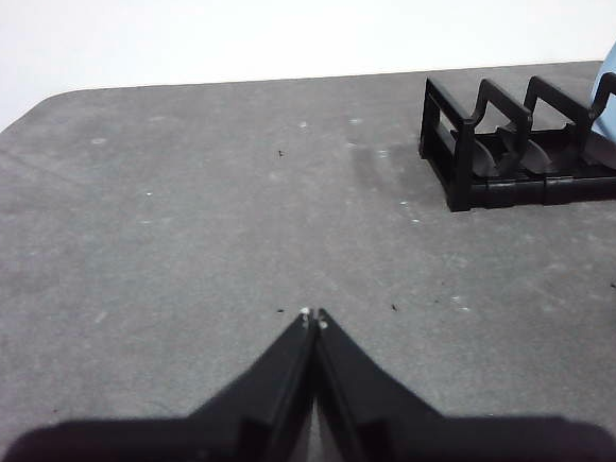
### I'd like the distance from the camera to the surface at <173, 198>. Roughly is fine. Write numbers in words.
Forty-four centimetres

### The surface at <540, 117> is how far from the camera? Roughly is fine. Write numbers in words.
Fifty-five centimetres

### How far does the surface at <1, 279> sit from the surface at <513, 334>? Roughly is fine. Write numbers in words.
Thirty-five centimetres

